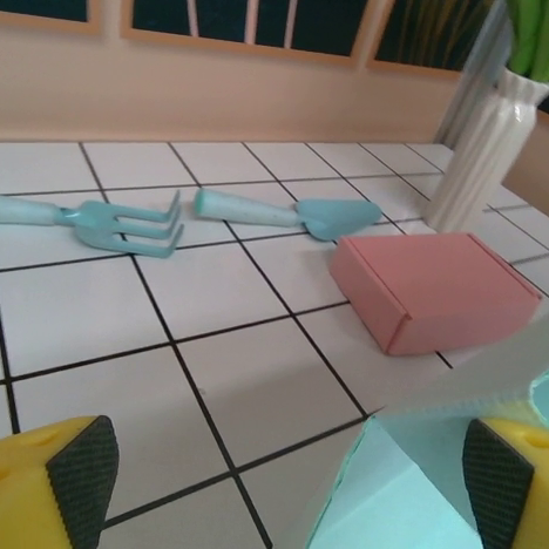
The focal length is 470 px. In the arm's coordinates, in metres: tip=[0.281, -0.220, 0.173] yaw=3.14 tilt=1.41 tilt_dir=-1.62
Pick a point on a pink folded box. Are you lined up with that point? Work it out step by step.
Pink folded box: pixel (434, 285)
Where the gripper would land, going straight down: below the picture
Gap right in the picture ~ 0.153 m
Gap up in the picture ~ 0.240 m
Picture right, in the arm's axes = (cos(yaw), sin(yaw)) = (cos(3.14), sin(3.14)) = (-1.000, 0.002)
Picture up, in the arm's axes = (-sin(yaw), cos(yaw)) = (-0.002, -1.000)
Move = gap right * picture right + gap up * picture up = 0.153 * (-1.000, 0.002) + 0.240 * (-0.002, -1.000) = (-0.153, -0.240) m
New position = tip + move = (0.281, -0.220) + (-0.153, -0.240) = (0.128, -0.460) m
Distance to move = sqrt((-0.153)**2 + (-0.240)**2) = 0.285 m
Lined up (within 0.02 m)? 0.285 >= 0.02, so no
